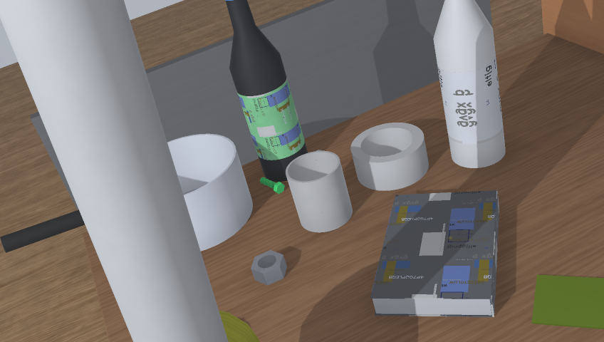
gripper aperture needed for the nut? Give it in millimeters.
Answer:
~44 mm
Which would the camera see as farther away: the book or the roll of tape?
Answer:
the roll of tape
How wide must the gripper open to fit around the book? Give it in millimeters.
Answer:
~133 mm
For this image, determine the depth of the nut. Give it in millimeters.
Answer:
~871 mm
